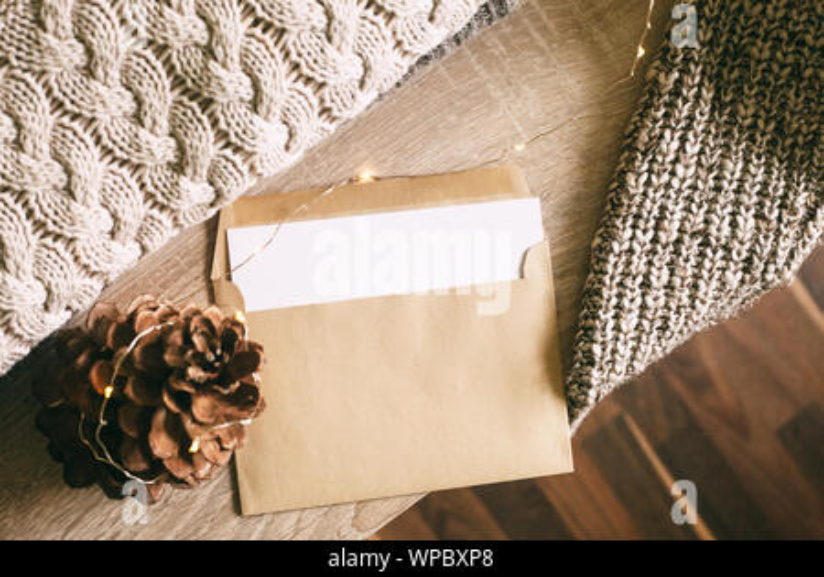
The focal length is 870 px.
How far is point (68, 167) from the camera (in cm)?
34.3
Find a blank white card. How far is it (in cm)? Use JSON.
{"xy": [385, 253], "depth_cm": 42.7}
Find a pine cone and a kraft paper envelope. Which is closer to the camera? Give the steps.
Pine cone: at (151, 396), depth: about 37.8 cm
Kraft paper envelope: at (400, 369), depth: about 42.7 cm
Depths: 37.8 < 42.7
Closer to the camera: pine cone
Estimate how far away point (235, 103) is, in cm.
35.1
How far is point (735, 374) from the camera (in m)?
0.559
